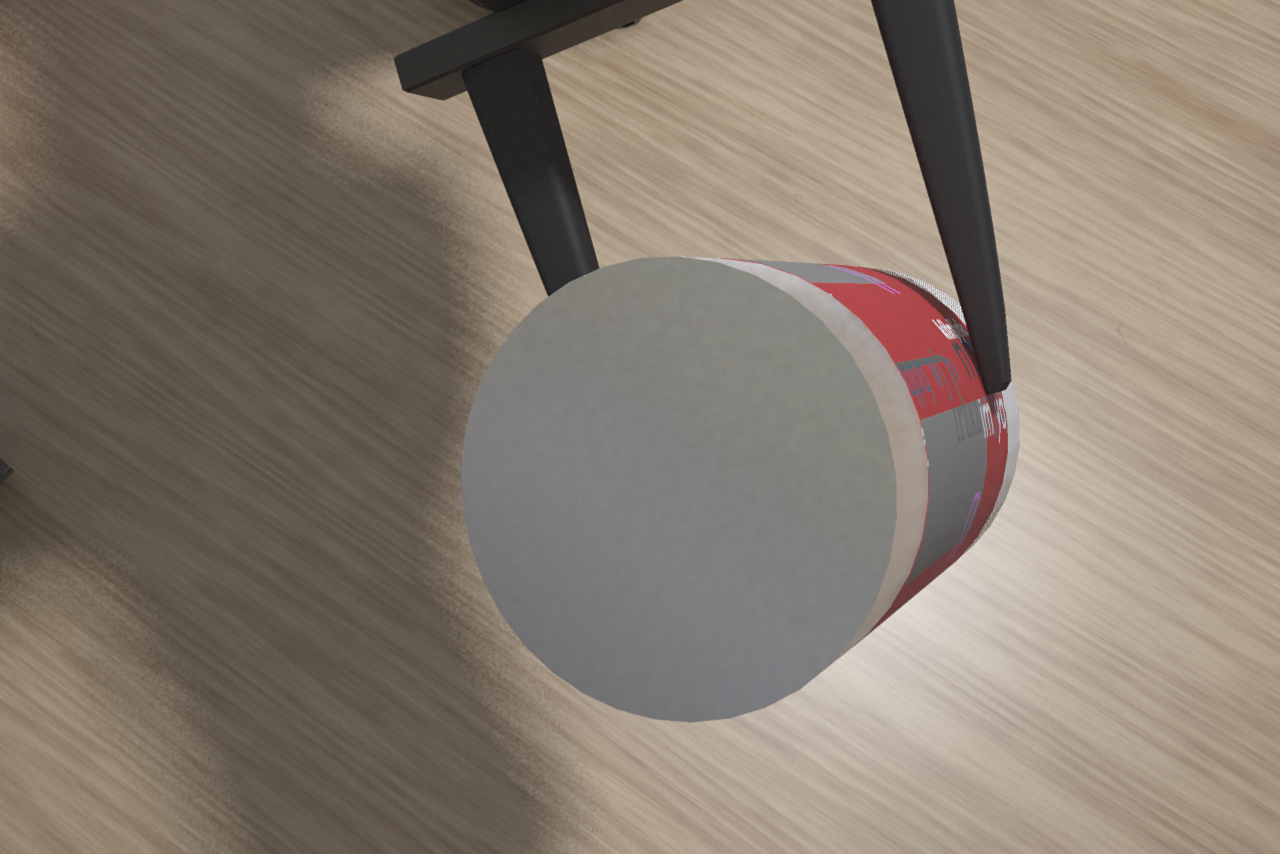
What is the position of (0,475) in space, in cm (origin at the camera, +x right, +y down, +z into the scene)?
(-19.5, 1.5, 46.3)

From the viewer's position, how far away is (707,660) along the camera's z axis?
6.45 inches

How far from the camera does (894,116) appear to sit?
20.21 inches

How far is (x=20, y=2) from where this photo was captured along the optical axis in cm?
53.8

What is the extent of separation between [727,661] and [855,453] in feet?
0.088

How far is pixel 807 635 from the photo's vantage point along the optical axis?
15.9cm

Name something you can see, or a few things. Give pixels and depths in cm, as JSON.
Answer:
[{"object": "bottle", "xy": [726, 473], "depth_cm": 16.1}]

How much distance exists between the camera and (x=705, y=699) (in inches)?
6.47

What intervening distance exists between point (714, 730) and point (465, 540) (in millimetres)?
94

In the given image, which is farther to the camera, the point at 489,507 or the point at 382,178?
the point at 382,178

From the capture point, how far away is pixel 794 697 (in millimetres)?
437

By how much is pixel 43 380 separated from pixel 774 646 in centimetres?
38.0

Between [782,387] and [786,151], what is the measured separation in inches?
14.30

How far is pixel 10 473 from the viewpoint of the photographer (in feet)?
1.530

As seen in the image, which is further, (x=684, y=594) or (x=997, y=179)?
(x=997, y=179)

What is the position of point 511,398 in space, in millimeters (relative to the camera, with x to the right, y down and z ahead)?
(-14, -3, 171)

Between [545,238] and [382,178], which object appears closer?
[545,238]

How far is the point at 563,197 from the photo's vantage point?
0.226 metres
